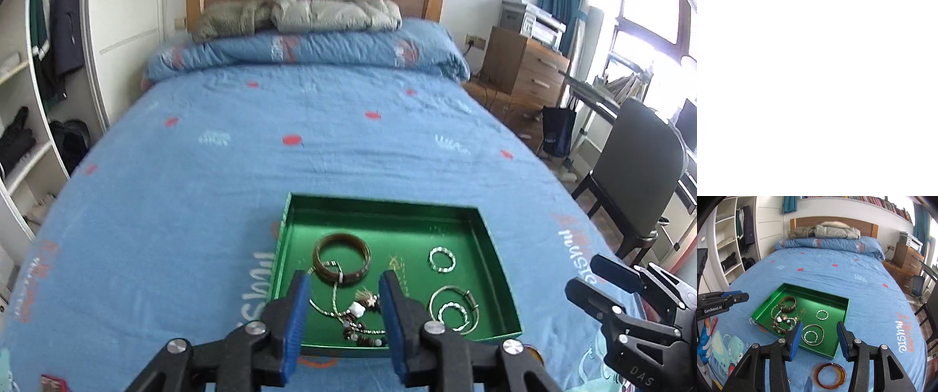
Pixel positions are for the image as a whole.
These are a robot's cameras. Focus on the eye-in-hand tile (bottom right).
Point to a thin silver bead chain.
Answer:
[775, 312]

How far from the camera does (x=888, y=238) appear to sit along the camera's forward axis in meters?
1.03

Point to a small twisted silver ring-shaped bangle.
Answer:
[822,314]

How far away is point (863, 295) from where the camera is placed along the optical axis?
15.94 inches

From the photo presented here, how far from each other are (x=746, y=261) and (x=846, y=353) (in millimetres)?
1660

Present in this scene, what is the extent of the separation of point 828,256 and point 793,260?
0.32 meters

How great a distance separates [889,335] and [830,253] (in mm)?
896

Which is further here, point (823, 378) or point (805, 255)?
point (805, 255)

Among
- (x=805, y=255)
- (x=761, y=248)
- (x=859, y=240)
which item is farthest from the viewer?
(x=761, y=248)

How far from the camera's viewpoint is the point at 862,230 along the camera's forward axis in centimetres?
109.1

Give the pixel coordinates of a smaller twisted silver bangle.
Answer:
[810,337]

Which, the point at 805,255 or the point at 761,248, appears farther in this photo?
the point at 761,248

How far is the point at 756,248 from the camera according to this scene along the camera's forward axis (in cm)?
103.6

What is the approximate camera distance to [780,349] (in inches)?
2.51

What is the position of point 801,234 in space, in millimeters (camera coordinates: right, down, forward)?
(-242, -848, 991)

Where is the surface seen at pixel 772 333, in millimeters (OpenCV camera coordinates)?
(-149, 107, 249)

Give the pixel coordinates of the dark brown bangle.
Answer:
[788, 304]

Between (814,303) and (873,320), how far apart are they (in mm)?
235

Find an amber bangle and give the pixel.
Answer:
(830, 376)

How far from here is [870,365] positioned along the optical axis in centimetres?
18.2

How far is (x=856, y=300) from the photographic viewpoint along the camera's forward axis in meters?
0.38

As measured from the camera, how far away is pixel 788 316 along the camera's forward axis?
11.96 inches
